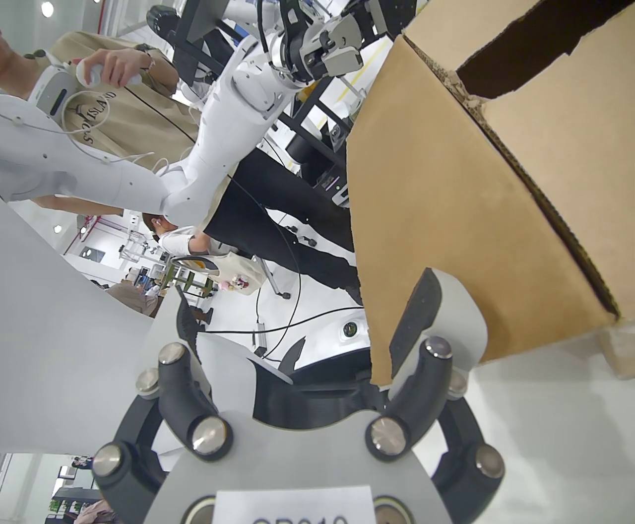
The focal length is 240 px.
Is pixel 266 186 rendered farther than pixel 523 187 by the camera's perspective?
Yes

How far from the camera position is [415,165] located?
16.1 cm

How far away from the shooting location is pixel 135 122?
0.634 metres

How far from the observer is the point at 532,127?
0.091 meters

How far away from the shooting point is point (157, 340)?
0.286 feet

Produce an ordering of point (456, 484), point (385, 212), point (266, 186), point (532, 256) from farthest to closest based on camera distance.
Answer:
point (266, 186)
point (385, 212)
point (532, 256)
point (456, 484)

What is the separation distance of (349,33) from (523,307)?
14.12 inches

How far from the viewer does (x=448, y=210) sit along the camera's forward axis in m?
0.128

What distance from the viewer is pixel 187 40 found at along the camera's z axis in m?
0.525

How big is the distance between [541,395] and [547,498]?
70mm

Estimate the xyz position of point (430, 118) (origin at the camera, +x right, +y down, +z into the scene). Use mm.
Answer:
(80, -97, 152)

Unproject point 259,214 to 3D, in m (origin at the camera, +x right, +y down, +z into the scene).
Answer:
(-0.165, -0.155, 0.775)

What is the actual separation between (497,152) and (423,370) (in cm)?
10.4

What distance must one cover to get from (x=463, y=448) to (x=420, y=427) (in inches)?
0.97

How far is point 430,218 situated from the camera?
142 millimetres

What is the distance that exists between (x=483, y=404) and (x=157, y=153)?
86.5cm

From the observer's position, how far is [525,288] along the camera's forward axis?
8.7 centimetres

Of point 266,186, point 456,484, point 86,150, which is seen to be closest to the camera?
point 456,484

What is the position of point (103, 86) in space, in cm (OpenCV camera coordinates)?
(-55.9, -48.5, 59.0)

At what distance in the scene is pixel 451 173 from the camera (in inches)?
5.09

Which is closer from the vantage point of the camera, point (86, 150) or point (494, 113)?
point (494, 113)

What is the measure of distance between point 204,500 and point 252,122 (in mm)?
490
